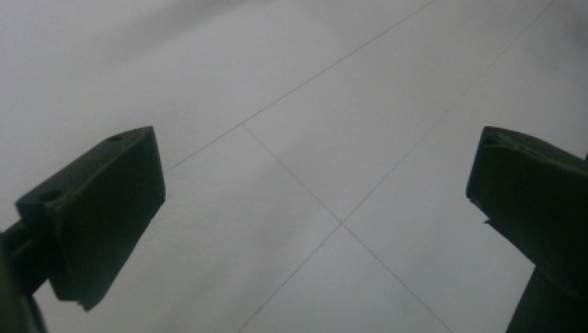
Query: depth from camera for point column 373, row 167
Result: 21.2cm
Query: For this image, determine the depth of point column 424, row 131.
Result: 23.8cm
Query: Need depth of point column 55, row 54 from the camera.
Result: 20.6cm
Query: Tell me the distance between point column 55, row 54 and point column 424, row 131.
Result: 26.8cm
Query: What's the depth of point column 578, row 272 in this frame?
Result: 6.0cm
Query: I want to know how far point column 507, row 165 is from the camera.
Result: 7.2cm
